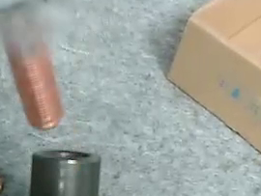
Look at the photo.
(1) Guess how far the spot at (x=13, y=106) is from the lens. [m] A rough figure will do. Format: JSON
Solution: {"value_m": 0.25}
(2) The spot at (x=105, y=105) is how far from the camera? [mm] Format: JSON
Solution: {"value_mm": 268}
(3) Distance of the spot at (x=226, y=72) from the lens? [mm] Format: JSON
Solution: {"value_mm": 258}
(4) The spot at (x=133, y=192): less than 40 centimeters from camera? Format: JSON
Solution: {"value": true}
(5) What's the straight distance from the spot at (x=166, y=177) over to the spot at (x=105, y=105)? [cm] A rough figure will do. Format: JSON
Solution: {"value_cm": 6}
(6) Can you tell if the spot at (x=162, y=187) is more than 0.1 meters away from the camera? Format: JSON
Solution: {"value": true}
